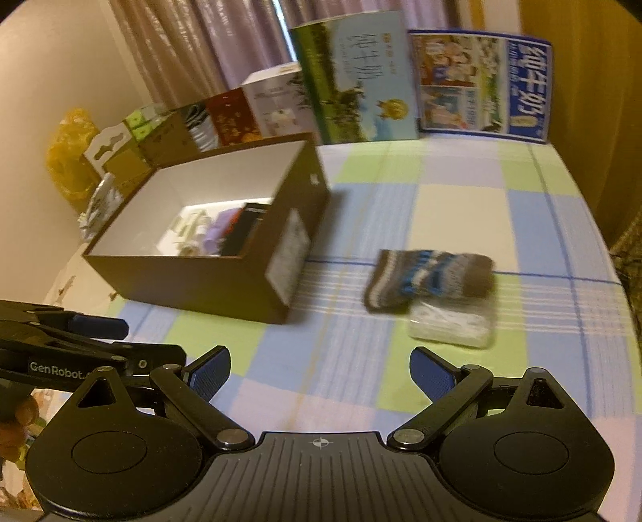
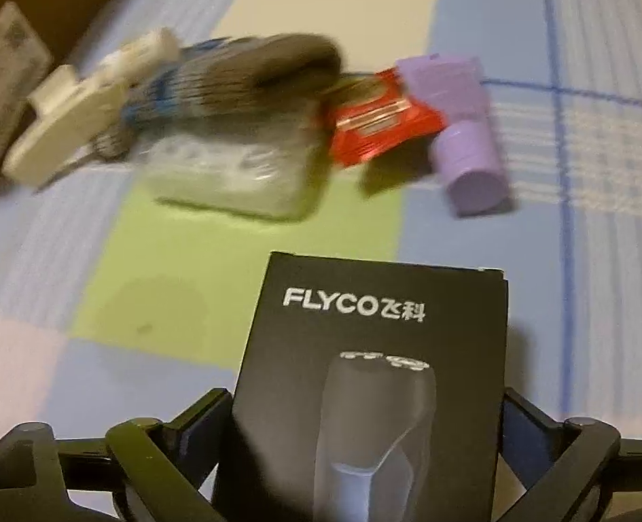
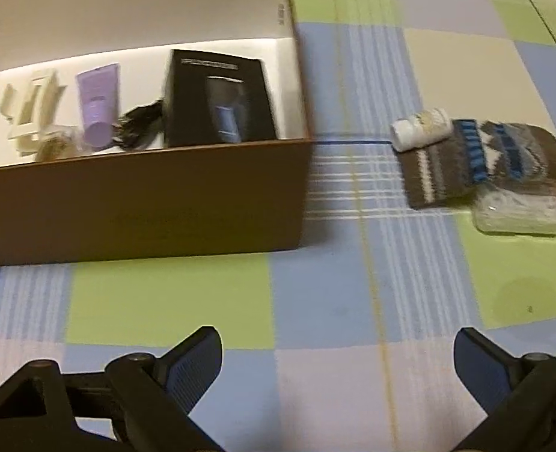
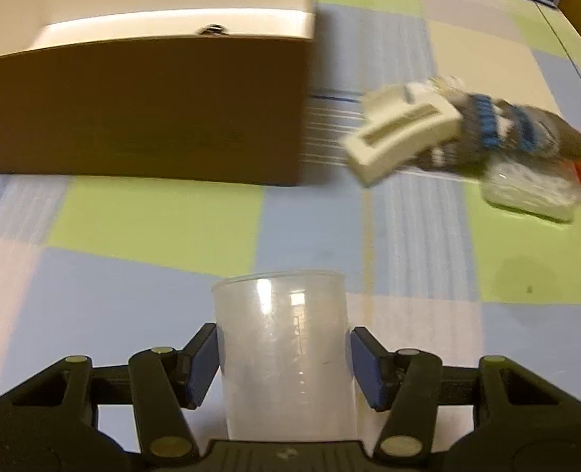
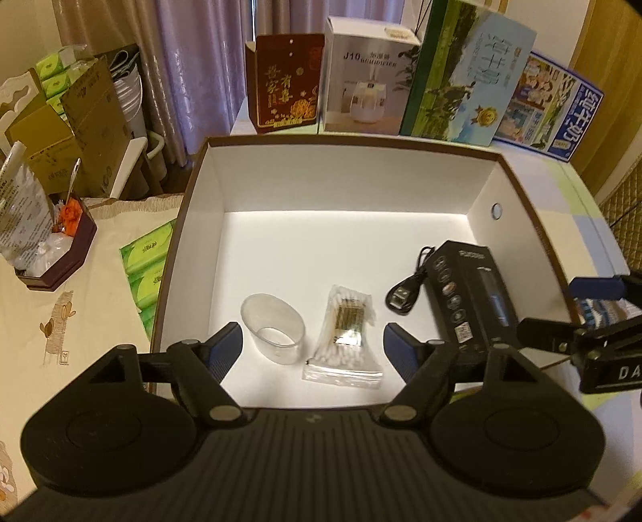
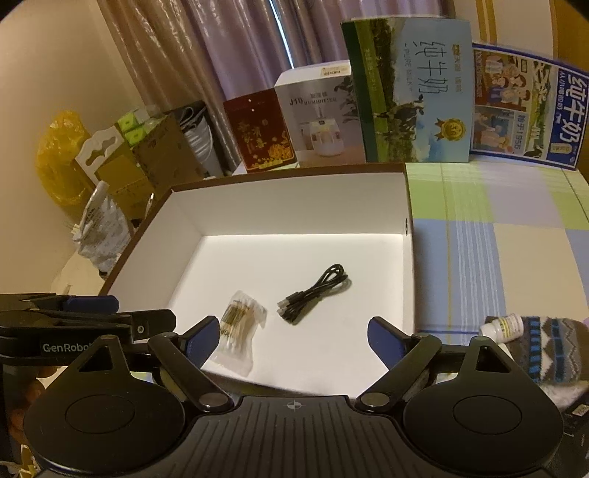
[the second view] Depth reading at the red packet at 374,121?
Roughly 0.215 meters.
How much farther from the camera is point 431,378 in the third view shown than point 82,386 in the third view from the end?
0.189 meters.
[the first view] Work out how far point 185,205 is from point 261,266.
Roughly 0.396 meters.
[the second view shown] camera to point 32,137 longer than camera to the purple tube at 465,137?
Yes.
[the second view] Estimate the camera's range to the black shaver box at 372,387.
Roughly 0.124 meters.
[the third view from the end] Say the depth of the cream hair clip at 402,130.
Roughly 0.251 meters.
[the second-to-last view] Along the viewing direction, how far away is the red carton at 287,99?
Roughly 0.420 meters.
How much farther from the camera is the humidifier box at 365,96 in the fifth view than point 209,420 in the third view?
0.162 meters.
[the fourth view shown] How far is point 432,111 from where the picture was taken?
Roughly 0.259 meters.
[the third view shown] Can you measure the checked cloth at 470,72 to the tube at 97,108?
Roughly 0.364 meters.
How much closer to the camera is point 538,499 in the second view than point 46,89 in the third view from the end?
0.122 meters.
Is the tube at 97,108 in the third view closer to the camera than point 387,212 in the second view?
No.
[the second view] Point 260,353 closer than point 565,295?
Yes.
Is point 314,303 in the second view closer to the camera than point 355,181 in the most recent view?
Yes.
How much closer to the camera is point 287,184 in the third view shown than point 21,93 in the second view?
0.055 meters.
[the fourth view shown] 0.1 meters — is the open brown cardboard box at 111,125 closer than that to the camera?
No.
